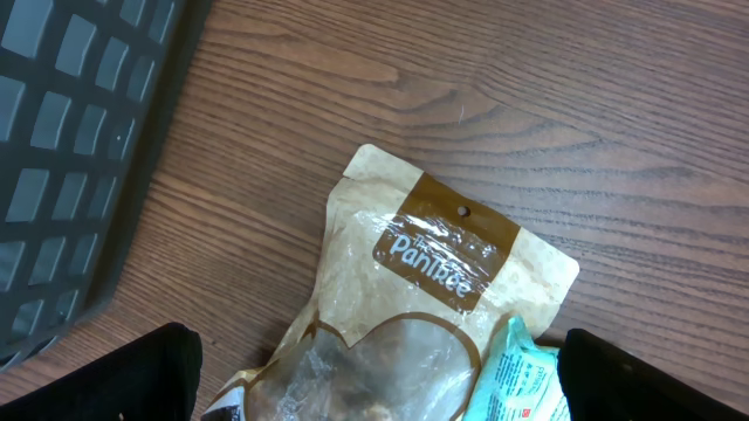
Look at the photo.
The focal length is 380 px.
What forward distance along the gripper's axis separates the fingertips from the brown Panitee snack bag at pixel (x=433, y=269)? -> Approx. 4.6 inches.
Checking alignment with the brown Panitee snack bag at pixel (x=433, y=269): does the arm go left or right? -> For the brown Panitee snack bag at pixel (x=433, y=269), it's right.
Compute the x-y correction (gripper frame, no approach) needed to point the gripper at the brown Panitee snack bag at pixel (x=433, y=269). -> In the gripper frame, pointing the fingers straight at the brown Panitee snack bag at pixel (x=433, y=269) calls for a shift of 1.4 inches to the right and 2.3 inches down.
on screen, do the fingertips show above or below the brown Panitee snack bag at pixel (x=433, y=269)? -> In the picture, the fingertips are below the brown Panitee snack bag at pixel (x=433, y=269).
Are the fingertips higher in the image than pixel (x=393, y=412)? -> Yes.
